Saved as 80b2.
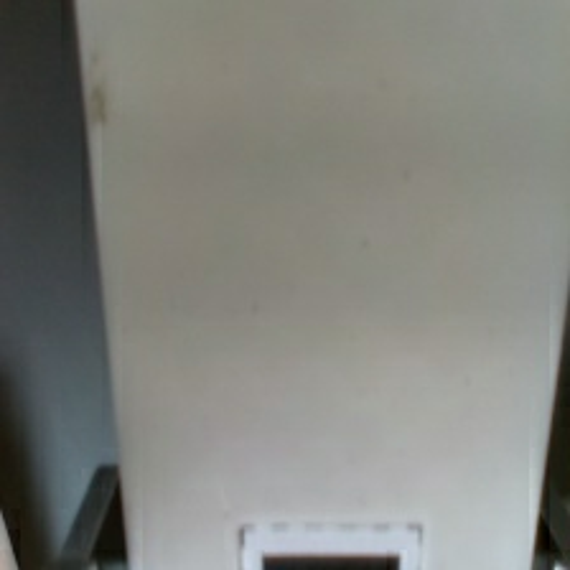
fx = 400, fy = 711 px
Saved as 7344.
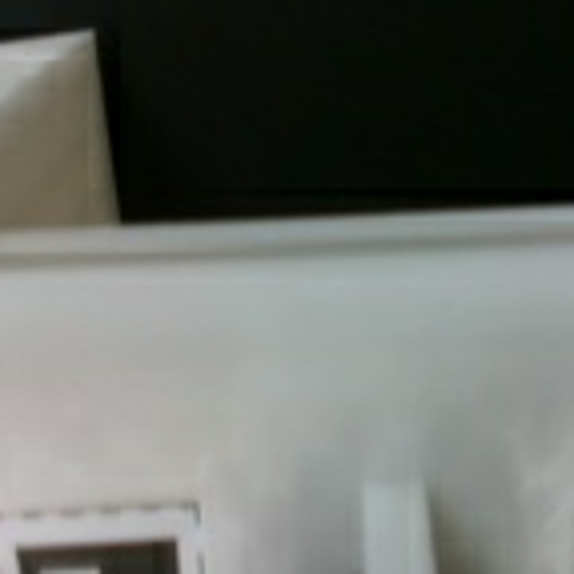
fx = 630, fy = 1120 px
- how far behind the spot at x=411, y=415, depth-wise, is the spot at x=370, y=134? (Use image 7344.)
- 22 mm
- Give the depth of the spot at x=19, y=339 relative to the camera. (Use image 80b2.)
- 164 mm
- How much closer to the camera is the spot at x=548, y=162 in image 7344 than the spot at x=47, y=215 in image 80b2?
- 36 mm
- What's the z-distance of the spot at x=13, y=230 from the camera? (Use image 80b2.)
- 155 mm
